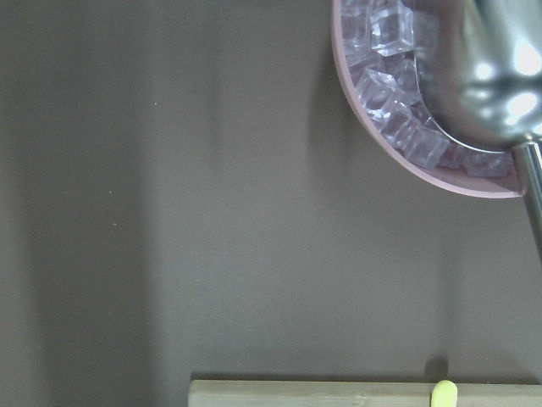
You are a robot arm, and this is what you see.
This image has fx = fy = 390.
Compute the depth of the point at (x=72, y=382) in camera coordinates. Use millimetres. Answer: The point at (x=72, y=382) has a depth from the camera of 327 millimetres.
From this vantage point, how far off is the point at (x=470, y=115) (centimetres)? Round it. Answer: The depth of the point at (x=470, y=115) is 22 centimetres.
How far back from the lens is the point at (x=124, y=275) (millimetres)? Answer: Along the camera's viewing axis, the point at (x=124, y=275) is 312 millimetres out.
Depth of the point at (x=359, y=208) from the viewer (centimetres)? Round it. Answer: The estimated depth of the point at (x=359, y=208) from the camera is 32 centimetres.
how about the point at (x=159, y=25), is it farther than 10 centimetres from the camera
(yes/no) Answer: yes
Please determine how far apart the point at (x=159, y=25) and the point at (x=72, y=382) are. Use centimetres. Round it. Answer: In the real scene, the point at (x=159, y=25) and the point at (x=72, y=382) are separated by 29 centimetres, point to point.
